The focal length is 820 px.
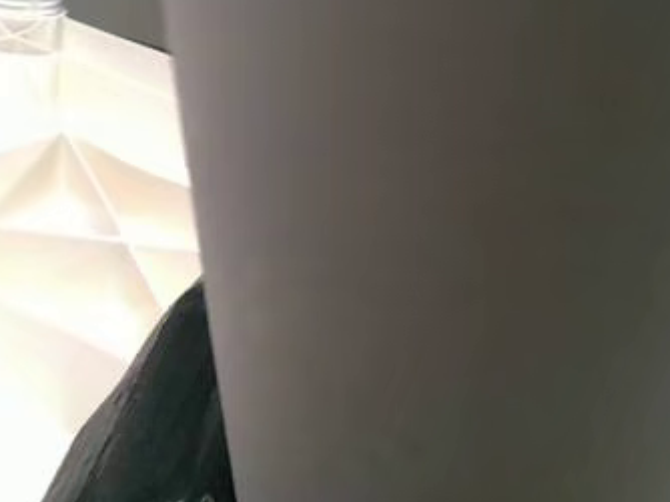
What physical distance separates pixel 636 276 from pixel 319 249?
0.020 meters

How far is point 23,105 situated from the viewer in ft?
1.336

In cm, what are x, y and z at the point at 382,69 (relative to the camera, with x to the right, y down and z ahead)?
(0.3, -1.1, 4.7)

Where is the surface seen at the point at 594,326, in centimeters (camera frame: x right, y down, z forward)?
(1.6, 0.5, 5.0)

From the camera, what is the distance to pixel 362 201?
0.051m

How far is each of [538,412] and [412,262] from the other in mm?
14

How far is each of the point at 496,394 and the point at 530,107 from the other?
20 millimetres

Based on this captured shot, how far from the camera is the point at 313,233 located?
0.054 m

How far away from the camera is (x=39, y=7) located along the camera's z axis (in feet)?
1.446

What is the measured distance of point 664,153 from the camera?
0.146 ft

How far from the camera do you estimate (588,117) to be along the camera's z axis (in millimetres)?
44

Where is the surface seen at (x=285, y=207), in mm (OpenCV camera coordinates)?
(-3, -3, 55)

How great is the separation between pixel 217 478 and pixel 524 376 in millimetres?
24

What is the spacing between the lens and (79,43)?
1.464ft

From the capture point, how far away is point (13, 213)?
345mm

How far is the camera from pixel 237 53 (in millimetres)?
53
